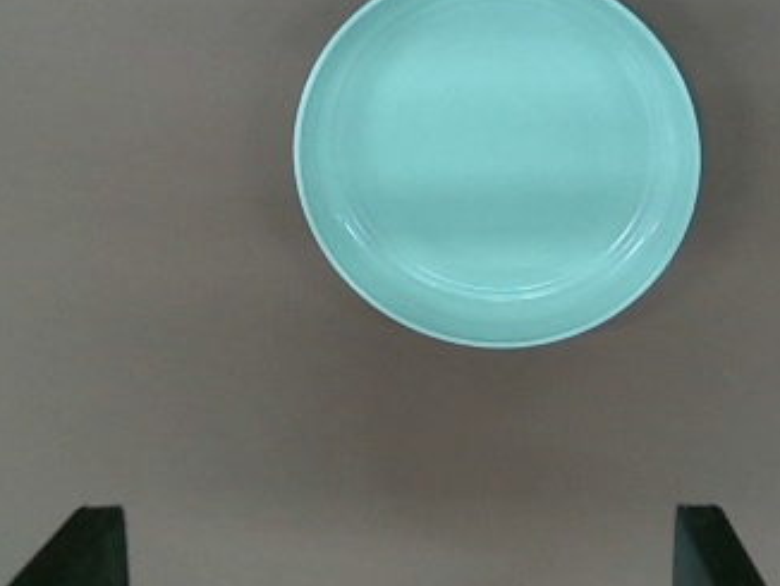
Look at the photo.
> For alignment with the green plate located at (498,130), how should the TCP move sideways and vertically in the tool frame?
1.1 inches to the right / 2.3 inches up.
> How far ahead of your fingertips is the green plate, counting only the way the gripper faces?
12.1 inches.
